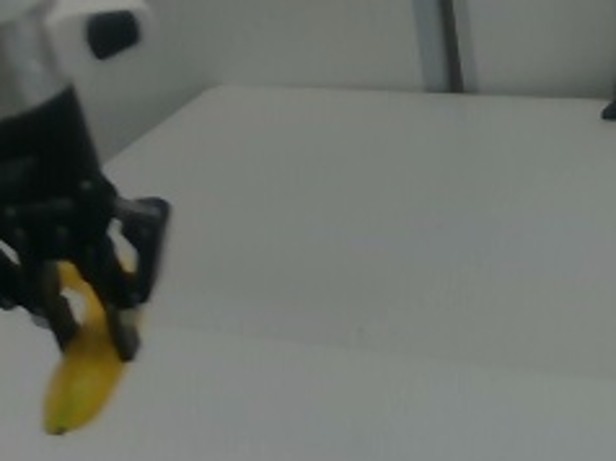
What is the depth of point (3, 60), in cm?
80.5
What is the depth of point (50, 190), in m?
0.859
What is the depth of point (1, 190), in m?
0.855
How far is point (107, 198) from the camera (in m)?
0.893
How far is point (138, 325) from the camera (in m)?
0.954
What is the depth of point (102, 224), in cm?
89.4
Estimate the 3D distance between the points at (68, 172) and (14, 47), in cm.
8.0
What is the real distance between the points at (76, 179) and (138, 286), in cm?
7.7
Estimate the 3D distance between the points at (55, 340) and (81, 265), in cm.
6.8
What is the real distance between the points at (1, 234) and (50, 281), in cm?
5.0
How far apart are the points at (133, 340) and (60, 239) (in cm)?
8.4
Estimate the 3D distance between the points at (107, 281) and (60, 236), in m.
0.040
